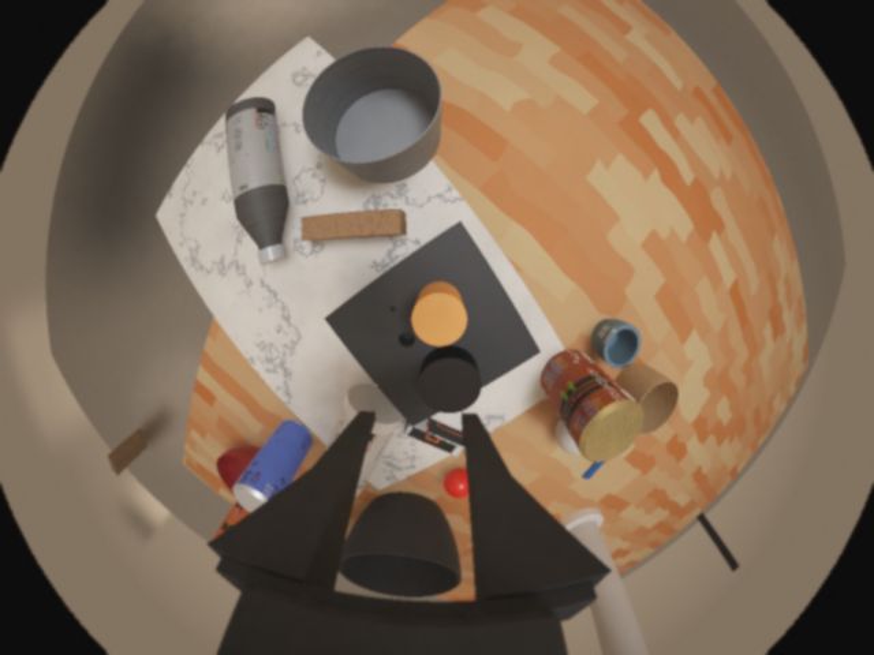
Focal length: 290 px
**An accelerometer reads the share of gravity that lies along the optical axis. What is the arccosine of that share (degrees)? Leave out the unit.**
17

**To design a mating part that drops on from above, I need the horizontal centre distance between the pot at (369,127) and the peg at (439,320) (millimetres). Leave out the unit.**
173

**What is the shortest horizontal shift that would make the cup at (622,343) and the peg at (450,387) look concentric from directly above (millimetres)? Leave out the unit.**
188

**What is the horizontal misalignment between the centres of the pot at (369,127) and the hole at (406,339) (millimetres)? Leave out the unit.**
200

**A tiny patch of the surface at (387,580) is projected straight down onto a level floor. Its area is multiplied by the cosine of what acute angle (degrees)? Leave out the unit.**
86

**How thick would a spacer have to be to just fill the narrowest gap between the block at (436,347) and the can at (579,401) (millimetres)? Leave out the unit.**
38

